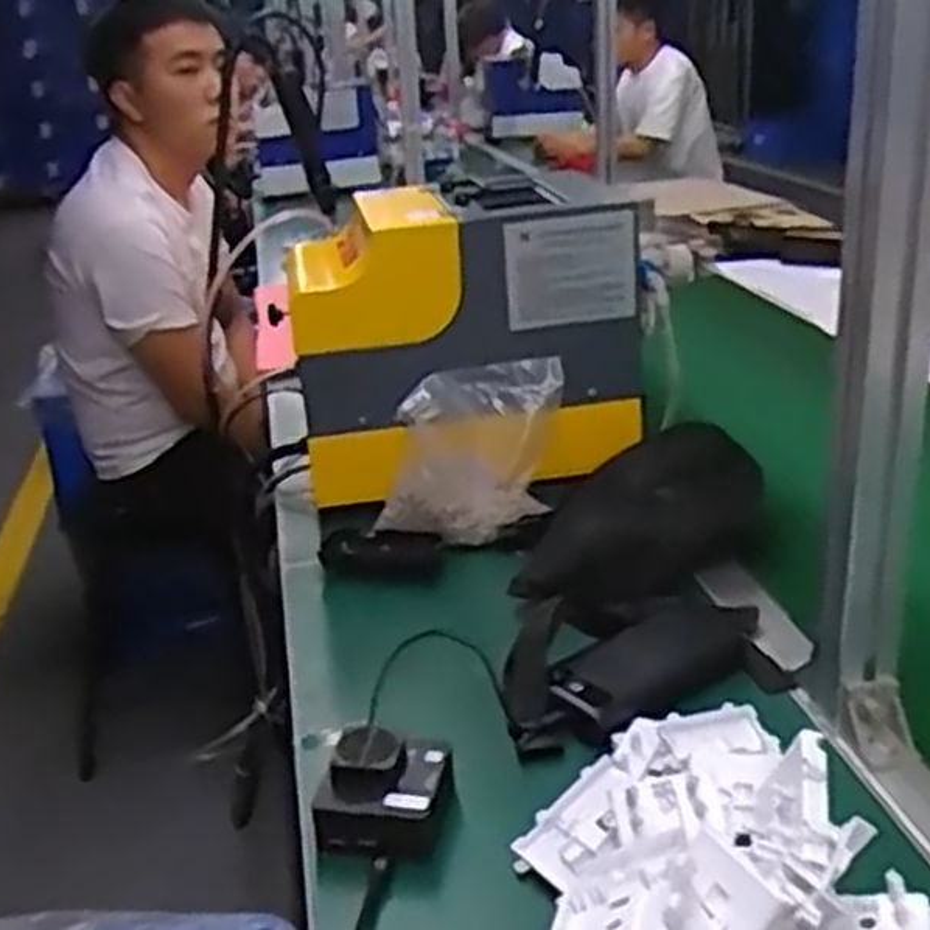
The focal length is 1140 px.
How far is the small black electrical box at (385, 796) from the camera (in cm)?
70.0
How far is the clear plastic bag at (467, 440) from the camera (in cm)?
105.8
